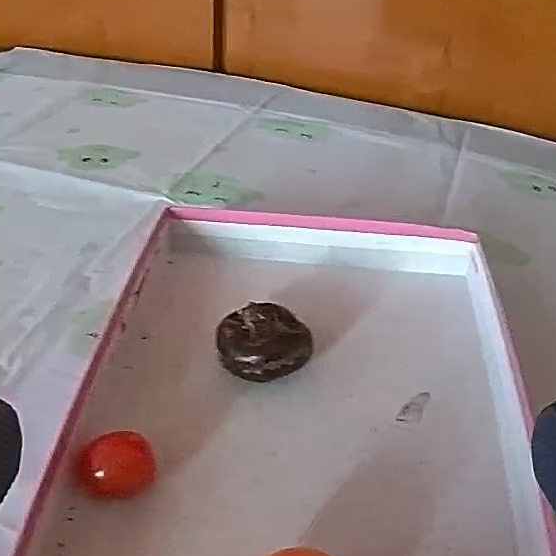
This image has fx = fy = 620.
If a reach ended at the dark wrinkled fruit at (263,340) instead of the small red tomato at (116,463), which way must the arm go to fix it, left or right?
left
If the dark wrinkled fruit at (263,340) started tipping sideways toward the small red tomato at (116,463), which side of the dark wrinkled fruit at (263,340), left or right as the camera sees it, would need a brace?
left
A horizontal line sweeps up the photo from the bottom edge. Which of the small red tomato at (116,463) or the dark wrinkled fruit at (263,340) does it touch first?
the small red tomato
